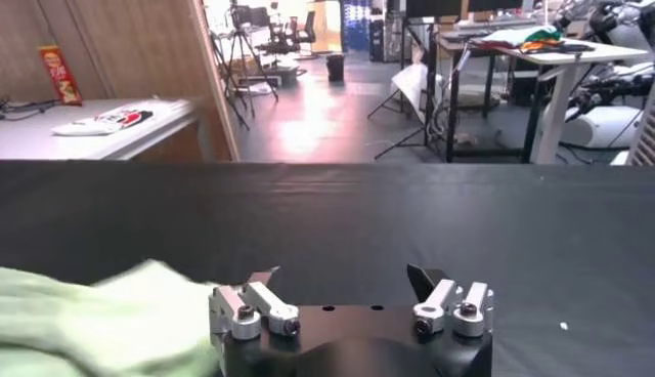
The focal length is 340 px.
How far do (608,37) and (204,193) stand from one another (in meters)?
2.519

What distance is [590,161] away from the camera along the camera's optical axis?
6.980 feet

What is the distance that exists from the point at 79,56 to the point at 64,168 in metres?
1.008

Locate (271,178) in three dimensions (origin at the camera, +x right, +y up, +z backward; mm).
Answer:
(-99, 26, -574)

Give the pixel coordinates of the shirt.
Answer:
(93,324)

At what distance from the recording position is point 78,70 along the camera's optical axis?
144.2cm

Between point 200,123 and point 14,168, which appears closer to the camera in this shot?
point 14,168

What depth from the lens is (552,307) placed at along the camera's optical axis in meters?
0.305

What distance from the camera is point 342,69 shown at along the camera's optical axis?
200.40 inches

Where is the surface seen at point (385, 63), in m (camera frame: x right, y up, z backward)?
(0.980, 2.306, -5.936)

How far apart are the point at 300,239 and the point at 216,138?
38.26 inches

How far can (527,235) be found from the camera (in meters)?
0.394

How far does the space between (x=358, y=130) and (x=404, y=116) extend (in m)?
0.548

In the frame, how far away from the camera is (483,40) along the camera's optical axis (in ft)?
5.557

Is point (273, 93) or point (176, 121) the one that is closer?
point (176, 121)

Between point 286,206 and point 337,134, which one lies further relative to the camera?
point 337,134

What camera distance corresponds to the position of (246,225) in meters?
0.464

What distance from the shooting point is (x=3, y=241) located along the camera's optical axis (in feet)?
1.586
